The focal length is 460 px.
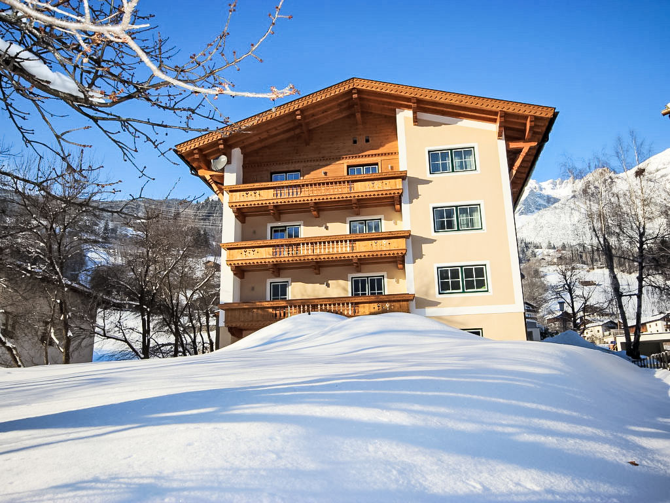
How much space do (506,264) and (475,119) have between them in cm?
700

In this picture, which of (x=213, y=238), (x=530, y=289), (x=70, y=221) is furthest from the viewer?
(x=530, y=289)

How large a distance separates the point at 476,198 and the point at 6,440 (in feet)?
64.6

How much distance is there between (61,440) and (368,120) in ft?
70.4

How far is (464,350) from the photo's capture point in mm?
8078

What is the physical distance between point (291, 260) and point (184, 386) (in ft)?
49.8

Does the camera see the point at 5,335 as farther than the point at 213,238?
No

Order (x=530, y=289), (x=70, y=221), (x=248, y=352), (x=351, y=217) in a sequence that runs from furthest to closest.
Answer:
(x=530, y=289) → (x=351, y=217) → (x=70, y=221) → (x=248, y=352)

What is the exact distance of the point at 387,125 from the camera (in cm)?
2317

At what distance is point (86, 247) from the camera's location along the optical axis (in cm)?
2497

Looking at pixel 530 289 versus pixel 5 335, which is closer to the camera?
pixel 5 335

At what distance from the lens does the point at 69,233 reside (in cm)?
2084

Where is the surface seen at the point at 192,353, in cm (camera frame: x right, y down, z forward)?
(-979, 700, 3184)

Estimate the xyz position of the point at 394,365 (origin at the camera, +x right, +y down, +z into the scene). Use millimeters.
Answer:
(866, 1659, 6766)

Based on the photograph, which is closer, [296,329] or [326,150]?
[296,329]

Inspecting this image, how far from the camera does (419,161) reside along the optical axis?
21750 millimetres

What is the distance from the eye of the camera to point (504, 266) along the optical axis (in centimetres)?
1997

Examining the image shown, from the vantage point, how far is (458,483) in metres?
3.21

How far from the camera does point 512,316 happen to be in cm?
1928

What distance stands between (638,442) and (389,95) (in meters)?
19.6

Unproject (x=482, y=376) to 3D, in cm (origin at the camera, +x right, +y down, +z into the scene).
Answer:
(181, 153, 568)

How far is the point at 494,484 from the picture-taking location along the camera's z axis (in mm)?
3227

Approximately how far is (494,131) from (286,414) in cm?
2015
